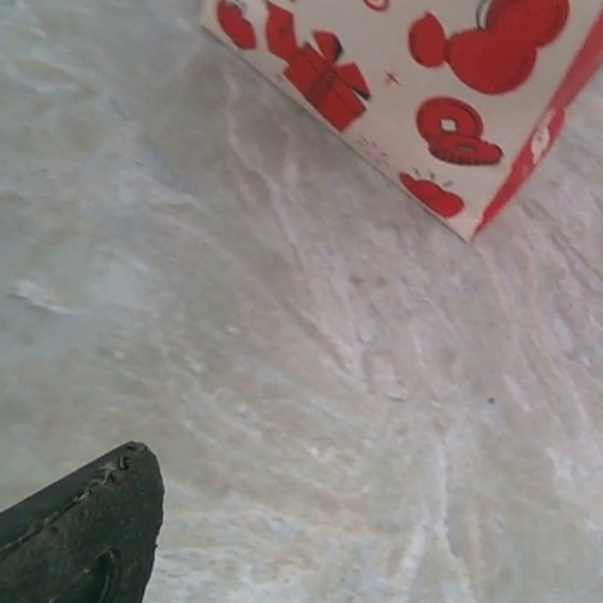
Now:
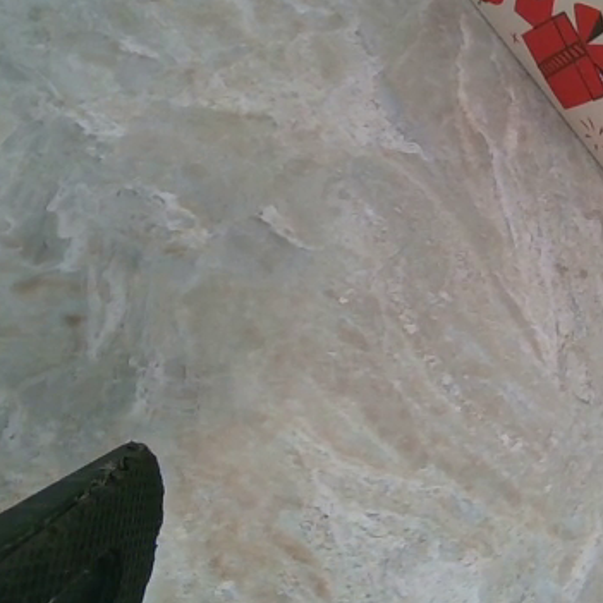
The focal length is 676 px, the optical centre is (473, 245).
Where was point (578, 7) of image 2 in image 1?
[316, 35]
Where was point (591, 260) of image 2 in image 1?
[389, 267]
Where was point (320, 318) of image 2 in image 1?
[93, 377]
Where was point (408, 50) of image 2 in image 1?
[169, 108]
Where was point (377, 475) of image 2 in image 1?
[173, 515]
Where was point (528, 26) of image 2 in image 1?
[284, 63]
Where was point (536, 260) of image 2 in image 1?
[330, 277]
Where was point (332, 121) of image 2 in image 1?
[90, 187]
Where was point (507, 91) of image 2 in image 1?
[282, 128]
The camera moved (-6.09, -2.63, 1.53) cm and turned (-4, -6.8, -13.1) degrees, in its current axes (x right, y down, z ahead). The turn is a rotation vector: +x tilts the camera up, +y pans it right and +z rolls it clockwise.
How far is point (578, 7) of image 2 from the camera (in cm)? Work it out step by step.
In image 1: (316, 35)
Lens distortion: small
Corrected for the turn = (316, 35) rotated by (4, 6.8, 13.1) degrees = (452, -35)
Shift in x = 452 - 578 = -126 px
Pixels from centre = 452 - 473 = -21 px
Depth = (focal length * move right - pixels from centre * move ahead) / shift = (676 * (-6.09) - (-21) * 1.53) / (-126) = (-4116.84 - (-32.13)) / (-126) = -4084.71 / (-126) = 32.4 cm
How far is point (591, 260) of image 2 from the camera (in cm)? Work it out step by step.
In image 1: (389, 267)
Lens distortion: small
Corrected for the turn = (389, 267) rotated by (4, 6.8, 13.1) degrees = (472, 210)
Shift in x = 472 - 591 = -119 px
Pixels from centre = 472 - 473 = -1 px
Depth = (focal length * move right - pixels from centre * move ahead) / shift = (676 * (-6.09) - (-1) * 1.53) / (-119) = (-4116.84 - (-1.53)) / (-119) = -4115.31 / (-119) = 34.6 cm
